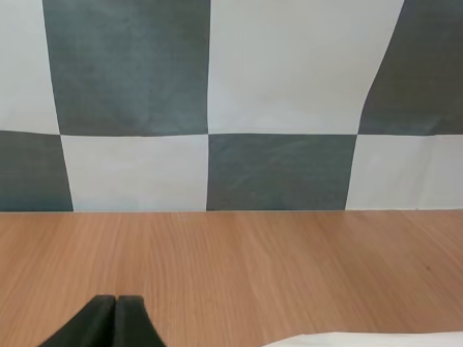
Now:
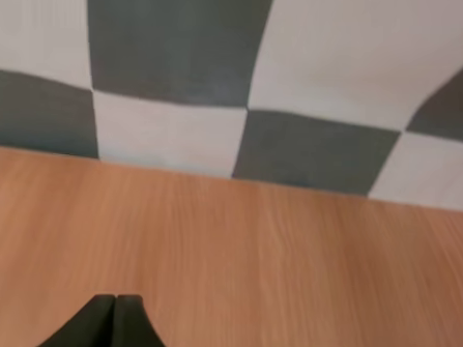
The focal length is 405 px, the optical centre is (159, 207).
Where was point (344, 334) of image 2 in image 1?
[355, 324]
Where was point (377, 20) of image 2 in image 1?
[301, 27]
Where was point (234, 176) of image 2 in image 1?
[209, 209]
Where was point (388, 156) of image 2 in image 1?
[352, 162]
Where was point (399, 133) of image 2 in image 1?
[355, 136]
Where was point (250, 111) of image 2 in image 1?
[211, 135]
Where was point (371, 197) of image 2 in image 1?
[349, 209]
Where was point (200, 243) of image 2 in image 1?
[182, 265]
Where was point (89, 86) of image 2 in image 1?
[57, 132]
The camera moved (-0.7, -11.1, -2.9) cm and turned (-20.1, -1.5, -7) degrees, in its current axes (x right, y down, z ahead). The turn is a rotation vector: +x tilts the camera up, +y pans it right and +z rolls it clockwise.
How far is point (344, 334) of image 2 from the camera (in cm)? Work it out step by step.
Same point in image 1: (355, 324)
Lens distortion: small
Without the rotation = (355, 324) rotated by (20.1, 1.5, 7) degrees = (352, 202)
Parallax in y = 202 − 334 = -132 px
Pixels from centre = 202 − 207 = -5 px
Depth = (focal length × move down − pixels from centre × move ahead) / parallax = (405 × (-11.1) − (-5) × (-2.9)) / (-132) = (-4495.5 − 14.5) / (-132) = -4510 / (-132) = 34.2 cm
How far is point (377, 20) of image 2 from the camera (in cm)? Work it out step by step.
Same point in image 1: (301, 27)
Lens distortion: small
Without the rotation = (301, 27) rotated by (20.1, 1.5, 7) degrees = (389, -161)
Parallax in y = -161 − 20 = -181 px
Pixels from centre = -161 − 207 = -368 px
Depth = (focal length × move down − pixels from centre × move ahead) / parallax = (405 × (-11.1) − (-368) × (-2.9)) / (-181) = (-4495.5 − 1067.2) / (-181) = -5562.7 / (-181) = 30.7 cm
